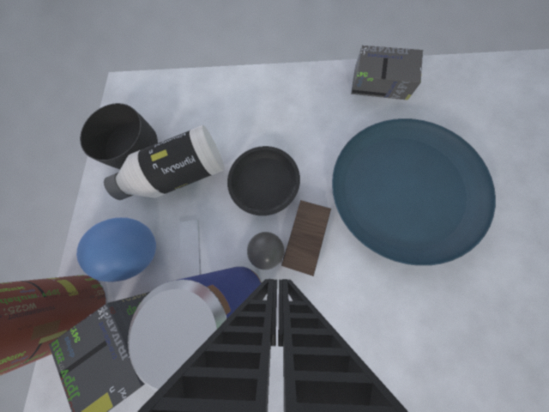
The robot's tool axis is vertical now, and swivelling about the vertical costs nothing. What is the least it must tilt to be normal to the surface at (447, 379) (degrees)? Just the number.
0
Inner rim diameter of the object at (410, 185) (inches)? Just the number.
6.4
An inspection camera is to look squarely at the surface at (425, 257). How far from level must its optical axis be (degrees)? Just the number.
53
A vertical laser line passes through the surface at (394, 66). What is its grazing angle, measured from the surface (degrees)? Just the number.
90
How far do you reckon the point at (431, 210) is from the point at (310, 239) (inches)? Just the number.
5.5
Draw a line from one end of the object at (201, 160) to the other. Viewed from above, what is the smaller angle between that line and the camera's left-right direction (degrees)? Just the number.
22
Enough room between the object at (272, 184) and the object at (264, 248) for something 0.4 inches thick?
Yep.
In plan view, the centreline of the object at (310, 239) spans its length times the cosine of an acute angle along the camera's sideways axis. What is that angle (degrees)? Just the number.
73
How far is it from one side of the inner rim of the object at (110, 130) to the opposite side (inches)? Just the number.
3.0
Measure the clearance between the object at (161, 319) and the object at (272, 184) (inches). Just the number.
2.3
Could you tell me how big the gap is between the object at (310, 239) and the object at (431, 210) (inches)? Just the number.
0.2
